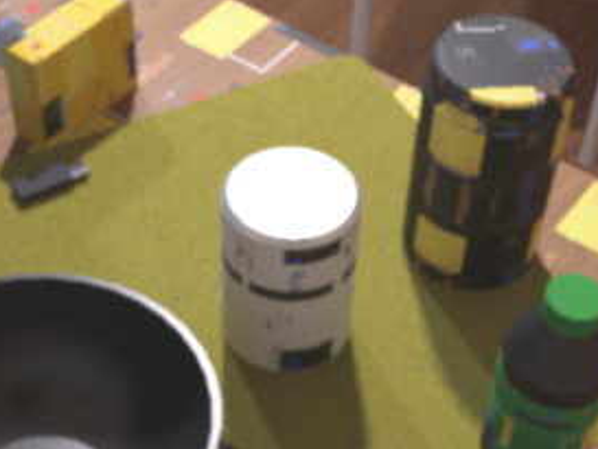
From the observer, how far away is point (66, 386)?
0.71 metres

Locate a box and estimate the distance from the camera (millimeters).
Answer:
(71, 64), 844 millimeters

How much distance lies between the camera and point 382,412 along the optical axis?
2.392 feet

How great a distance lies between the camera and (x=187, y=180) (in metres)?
0.85

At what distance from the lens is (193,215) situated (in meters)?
0.83

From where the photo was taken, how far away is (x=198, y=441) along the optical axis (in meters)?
0.66

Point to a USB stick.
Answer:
(47, 182)

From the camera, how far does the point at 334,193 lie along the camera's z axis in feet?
2.27

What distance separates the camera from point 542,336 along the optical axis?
2.071 feet

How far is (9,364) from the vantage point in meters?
0.71
